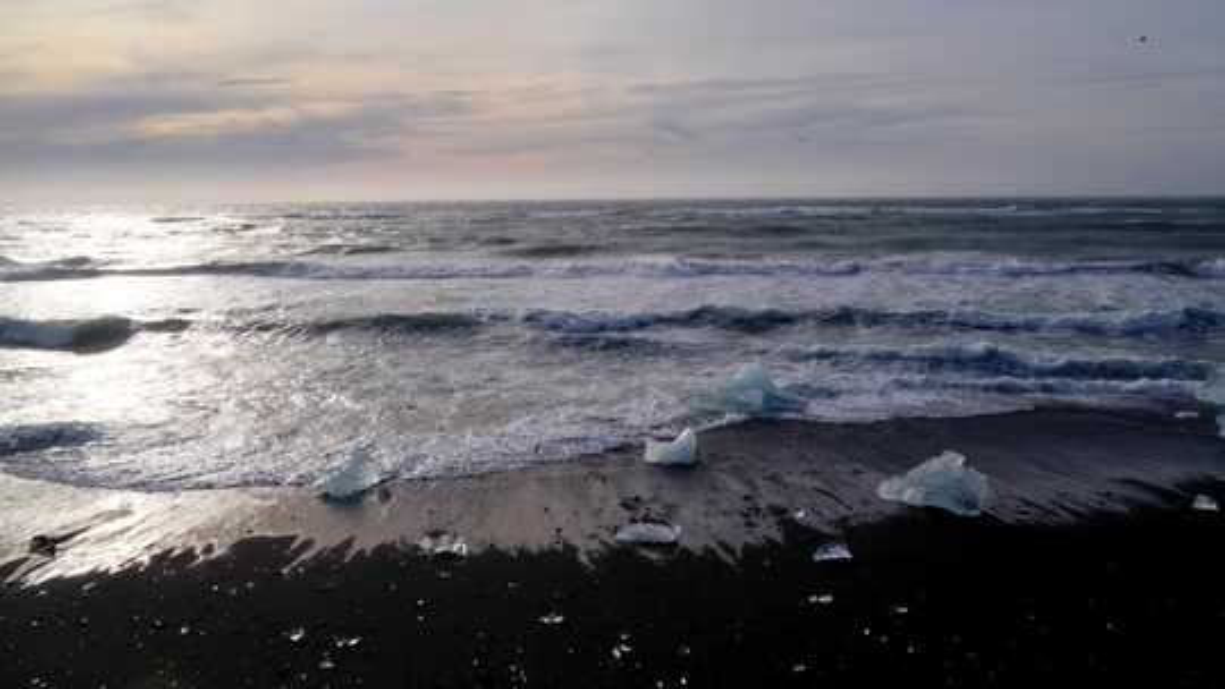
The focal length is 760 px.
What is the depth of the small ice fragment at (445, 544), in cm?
573.8
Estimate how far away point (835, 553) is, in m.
5.57
